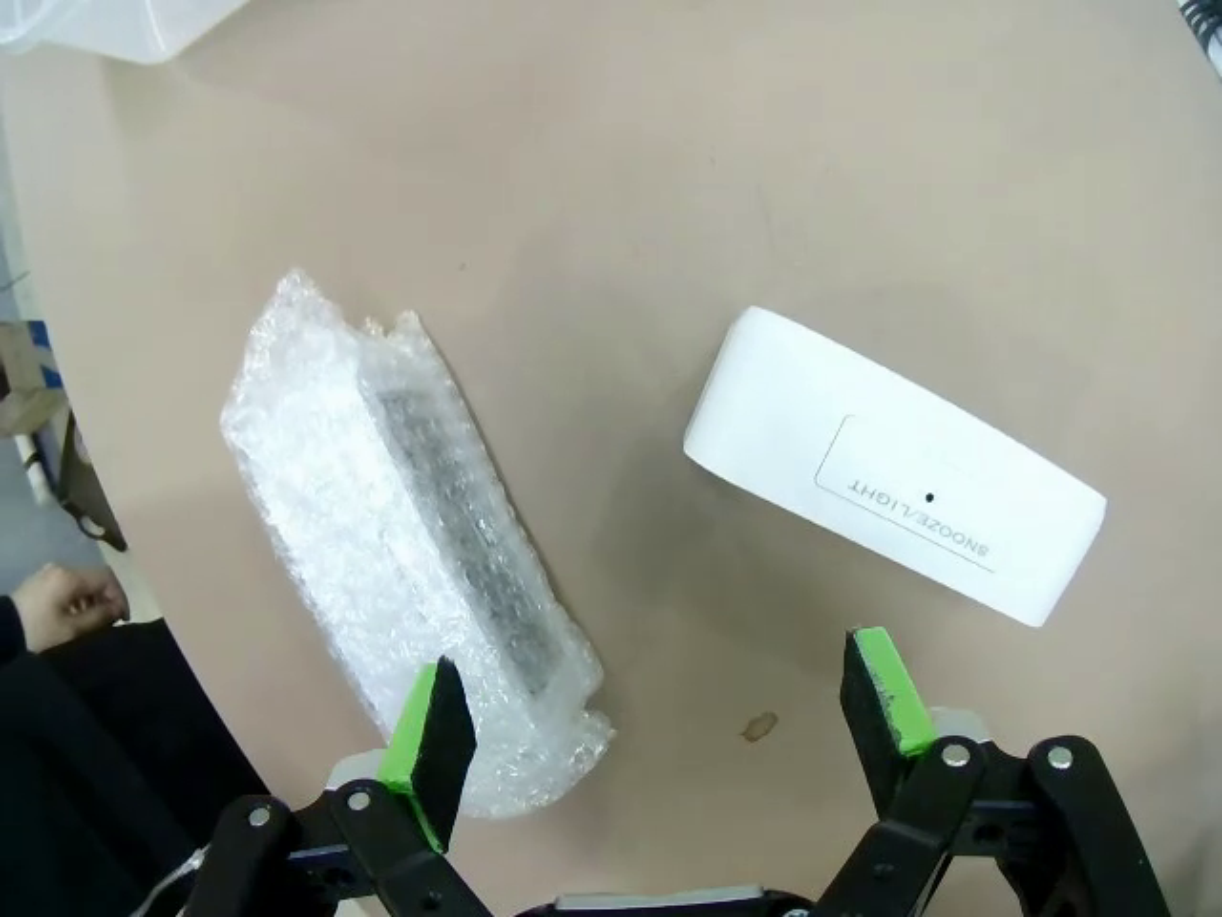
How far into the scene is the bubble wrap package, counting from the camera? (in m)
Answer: 0.189 meters.
